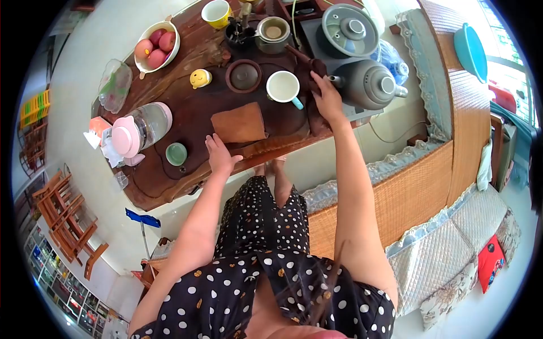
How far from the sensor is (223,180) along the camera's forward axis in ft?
1.47

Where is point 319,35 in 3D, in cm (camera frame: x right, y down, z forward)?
(13.2, -42.7, 40.6)

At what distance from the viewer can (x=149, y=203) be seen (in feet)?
2.15

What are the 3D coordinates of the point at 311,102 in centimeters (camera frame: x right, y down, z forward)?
(10.6, -21.4, 49.6)

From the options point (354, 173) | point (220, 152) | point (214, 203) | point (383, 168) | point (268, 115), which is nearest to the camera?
point (354, 173)

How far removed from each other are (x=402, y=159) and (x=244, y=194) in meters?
0.93

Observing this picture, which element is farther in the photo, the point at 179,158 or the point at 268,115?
the point at 268,115

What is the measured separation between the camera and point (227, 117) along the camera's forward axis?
50.1 centimetres

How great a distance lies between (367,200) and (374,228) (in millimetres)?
60

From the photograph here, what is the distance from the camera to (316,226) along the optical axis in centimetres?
81.9

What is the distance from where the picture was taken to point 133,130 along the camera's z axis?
304 millimetres

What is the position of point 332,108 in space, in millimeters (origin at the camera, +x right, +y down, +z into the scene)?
(135, -156, 391)

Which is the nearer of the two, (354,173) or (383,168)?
(354,173)

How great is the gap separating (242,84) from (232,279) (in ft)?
1.44

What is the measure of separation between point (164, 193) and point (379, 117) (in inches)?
50.00

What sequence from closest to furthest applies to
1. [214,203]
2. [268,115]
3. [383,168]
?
[214,203] < [268,115] < [383,168]

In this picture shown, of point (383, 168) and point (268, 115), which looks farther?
point (383, 168)

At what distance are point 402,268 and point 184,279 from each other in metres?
1.27

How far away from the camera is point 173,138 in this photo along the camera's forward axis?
1.782 ft

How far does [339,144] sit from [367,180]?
0.11 meters

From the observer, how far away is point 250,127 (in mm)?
503

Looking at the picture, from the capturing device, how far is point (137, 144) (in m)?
0.32

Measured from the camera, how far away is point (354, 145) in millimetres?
359
